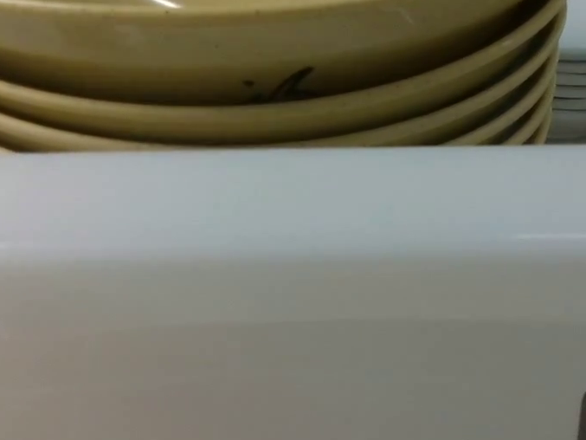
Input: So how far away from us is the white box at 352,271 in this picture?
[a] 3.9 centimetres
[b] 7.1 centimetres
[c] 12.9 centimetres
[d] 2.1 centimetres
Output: [c] 12.9 centimetres
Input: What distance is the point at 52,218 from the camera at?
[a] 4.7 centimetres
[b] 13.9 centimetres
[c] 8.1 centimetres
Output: [b] 13.9 centimetres
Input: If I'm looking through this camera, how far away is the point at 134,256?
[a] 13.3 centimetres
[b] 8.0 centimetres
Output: [a] 13.3 centimetres
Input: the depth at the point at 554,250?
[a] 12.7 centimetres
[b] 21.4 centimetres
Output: [a] 12.7 centimetres
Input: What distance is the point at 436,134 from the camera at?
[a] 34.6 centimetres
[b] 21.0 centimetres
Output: [b] 21.0 centimetres
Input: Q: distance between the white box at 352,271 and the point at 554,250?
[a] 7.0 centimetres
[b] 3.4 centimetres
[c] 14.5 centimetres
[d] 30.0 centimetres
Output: [b] 3.4 centimetres
